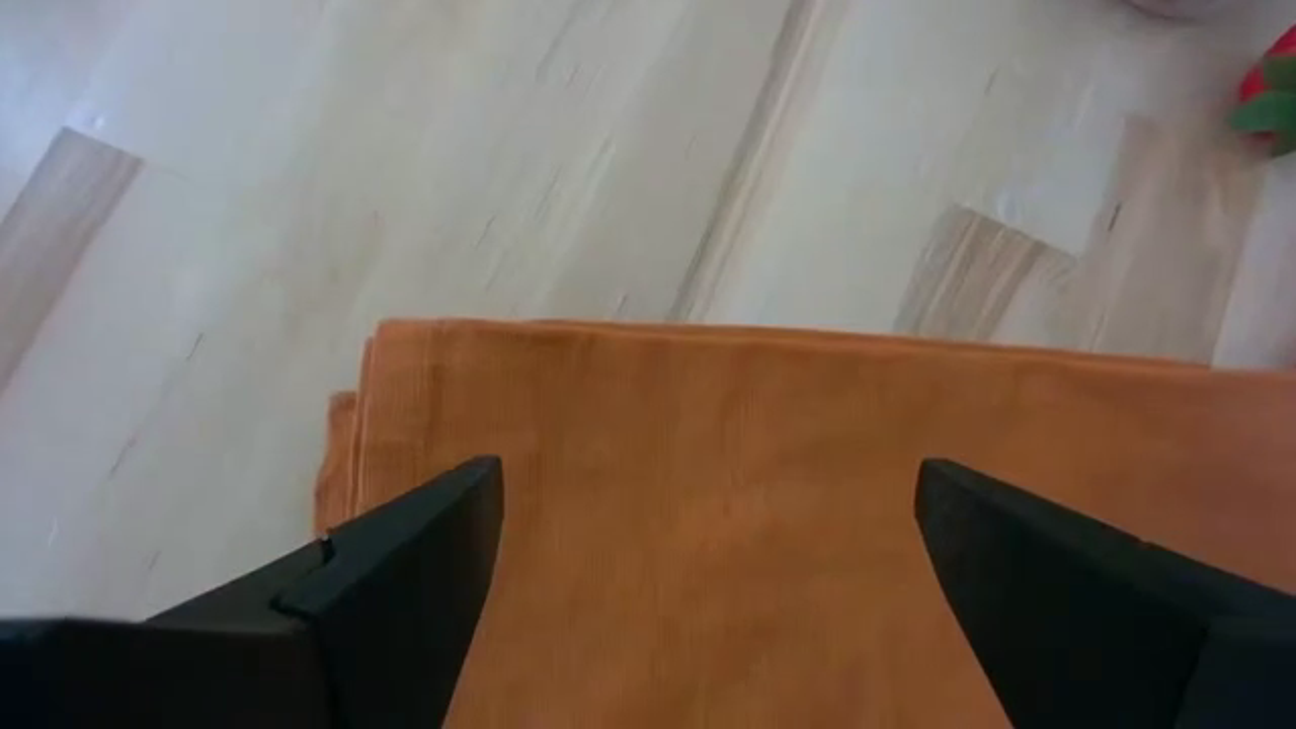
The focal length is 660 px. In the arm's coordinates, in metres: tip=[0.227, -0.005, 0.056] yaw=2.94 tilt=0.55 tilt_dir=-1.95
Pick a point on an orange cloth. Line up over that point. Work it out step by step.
Orange cloth: pixel (717, 594)
Spot straight below the gripper: (675, 489)
Offset right in the image ≈ 0.011 m
Offset up in the image ≈ -0.024 m
Image right, in the arm's axes = (cos(yaw), sin(yaw)) = (cos(2.94), sin(2.94)) = (-0.980, 0.200)
Image up, in the arm's axes = (-sin(yaw), cos(yaw)) = (-0.200, -0.980)
Move = offset right × image right + offset up × image up = 0.011 × (-0.980, 0.200) + (-0.024) × (-0.200, -0.980) = (-0.006, 0.026) m
New position = tip + move = (0.227, -0.005) + (-0.006, 0.026) = (0.221, 0.021) m
Length of the move = √((-0.006)² + 0.026²) = 0.027 m
Already lined up (within 0.02 m)? 0.027 ≥ 0.02, so no
